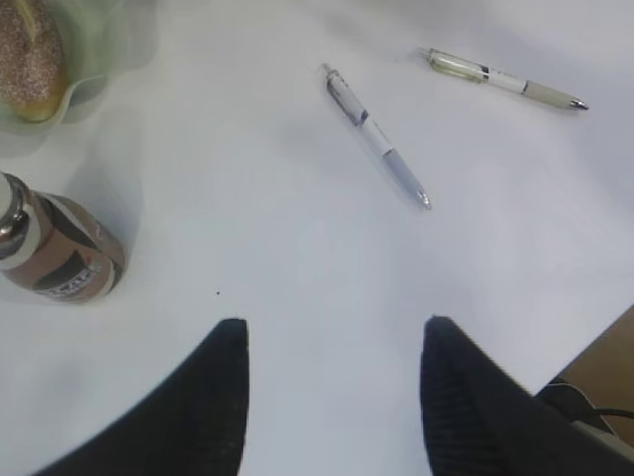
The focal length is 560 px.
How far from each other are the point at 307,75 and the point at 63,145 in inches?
7.85

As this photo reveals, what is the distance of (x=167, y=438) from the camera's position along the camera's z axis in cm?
7.7

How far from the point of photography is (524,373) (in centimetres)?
40.6

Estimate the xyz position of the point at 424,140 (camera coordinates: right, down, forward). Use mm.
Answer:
(87, -79, 452)

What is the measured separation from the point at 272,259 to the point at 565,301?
0.720 ft

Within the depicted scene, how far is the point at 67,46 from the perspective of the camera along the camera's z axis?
453 mm

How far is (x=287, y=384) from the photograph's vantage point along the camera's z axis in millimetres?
396

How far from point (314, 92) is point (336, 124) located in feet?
0.111

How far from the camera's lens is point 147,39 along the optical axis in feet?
1.528

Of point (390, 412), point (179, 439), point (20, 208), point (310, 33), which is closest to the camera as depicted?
point (179, 439)

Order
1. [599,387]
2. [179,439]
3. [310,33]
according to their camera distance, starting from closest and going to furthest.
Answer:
1. [179,439]
2. [310,33]
3. [599,387]

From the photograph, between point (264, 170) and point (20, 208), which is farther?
point (264, 170)

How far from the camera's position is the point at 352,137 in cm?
44.9

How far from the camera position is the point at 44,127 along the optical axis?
396mm

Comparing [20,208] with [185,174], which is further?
[185,174]

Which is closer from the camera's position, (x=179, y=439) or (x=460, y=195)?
(x=179, y=439)

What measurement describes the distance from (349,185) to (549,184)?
6.30 inches

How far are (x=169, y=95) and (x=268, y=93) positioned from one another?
0.262 ft

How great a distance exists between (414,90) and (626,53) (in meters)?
0.192

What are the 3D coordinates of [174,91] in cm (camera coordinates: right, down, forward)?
(-11.5, -11.9, 45.4)

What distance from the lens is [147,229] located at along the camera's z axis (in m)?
0.421

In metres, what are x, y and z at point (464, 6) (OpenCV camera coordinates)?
(0.131, -0.205, 0.491)

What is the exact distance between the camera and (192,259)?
1.367 ft
